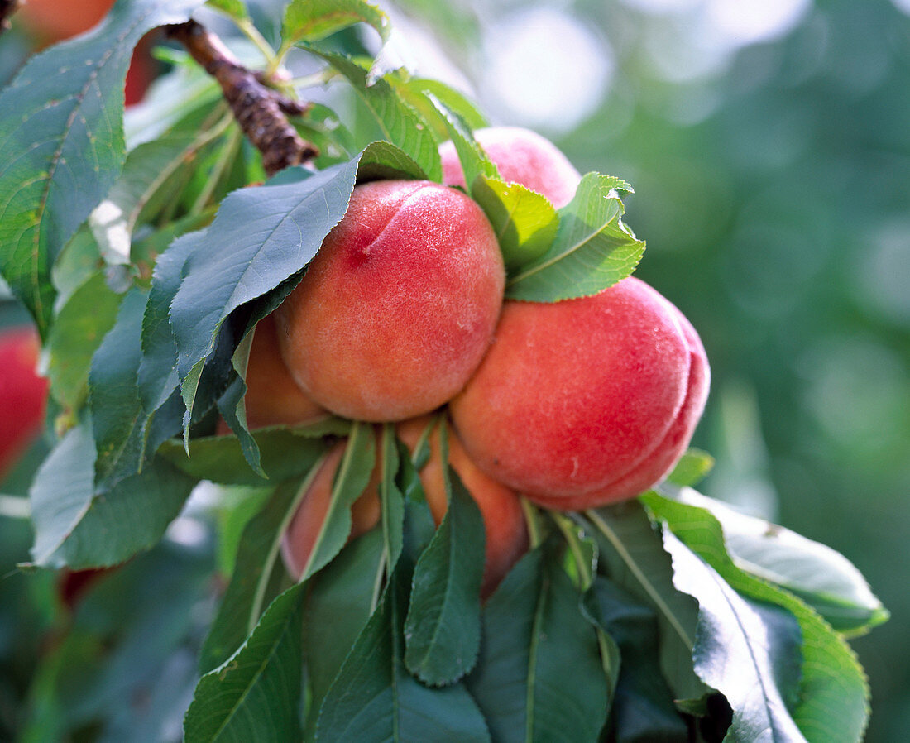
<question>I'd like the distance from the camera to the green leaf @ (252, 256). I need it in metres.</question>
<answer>Roughly 0.295 metres.</answer>
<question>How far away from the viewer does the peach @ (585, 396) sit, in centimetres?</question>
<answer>Roughly 33.3 centimetres.</answer>
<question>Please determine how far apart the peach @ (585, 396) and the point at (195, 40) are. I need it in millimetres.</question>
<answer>Roughly 186 millimetres.</answer>
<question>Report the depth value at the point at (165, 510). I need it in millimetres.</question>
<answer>Roughly 359 millimetres.</answer>
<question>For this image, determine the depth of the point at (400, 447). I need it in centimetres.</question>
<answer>Roughly 36.0 centimetres.</answer>
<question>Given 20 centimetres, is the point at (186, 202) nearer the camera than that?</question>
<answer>No.</answer>
